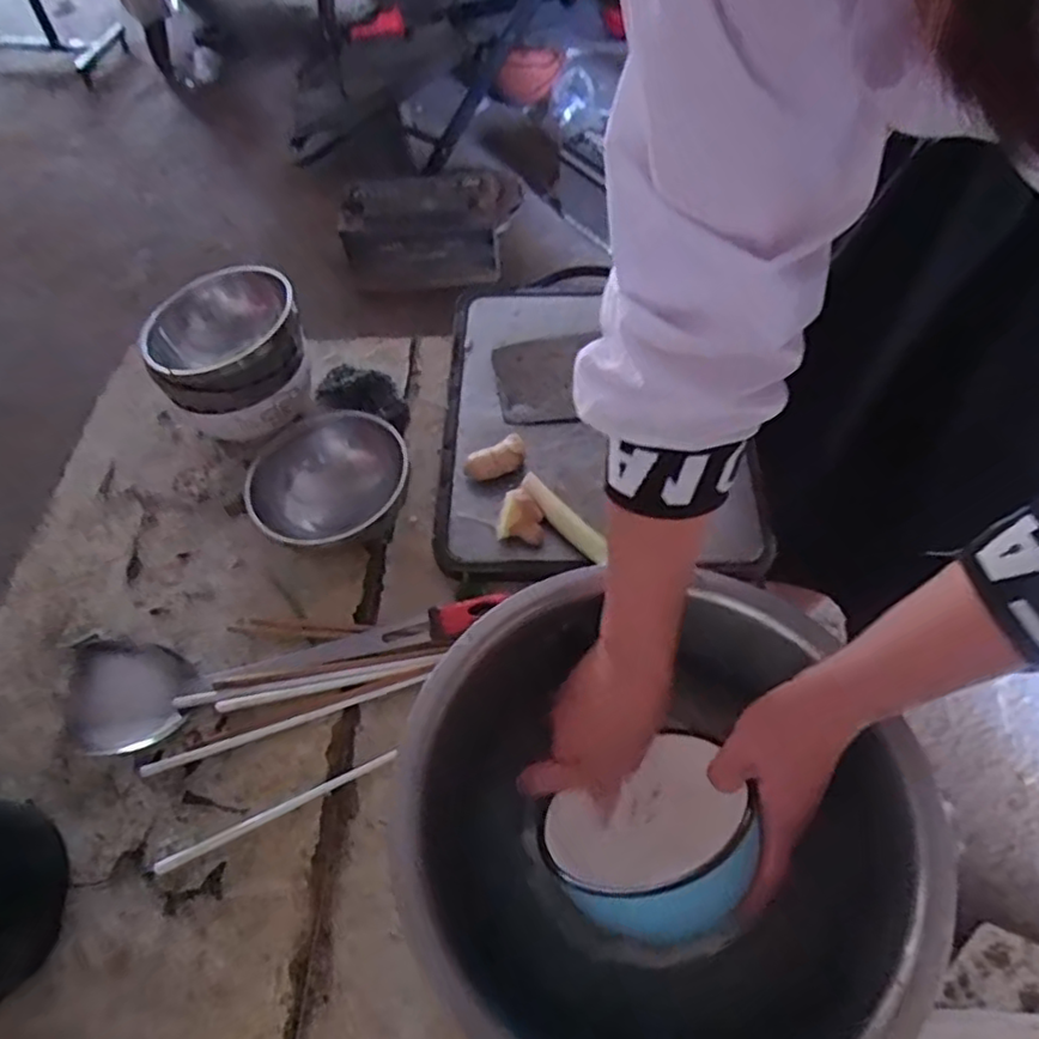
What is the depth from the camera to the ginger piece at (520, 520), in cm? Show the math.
Edges: (521, 486), (521, 542)
Actual size across the view ~ 4.9 cm
Size in the image = 542 - 486 = 56 px
Focal length ~ 710 px
Depth = focal length * actual size / size in the image = 710 * 4.9 / 56 = 62.1 cm
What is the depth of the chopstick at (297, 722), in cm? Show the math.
Edges: (140, 775), (428, 671)
Actual size across the view ~ 24.2 cm
Size in the image = sqrt((428 - 140)**2 + (775 - 671)**2) = 306 px
Depth = focal length * actual size / size in the image = 710 * 24.2 / 306 = 56.2 cm
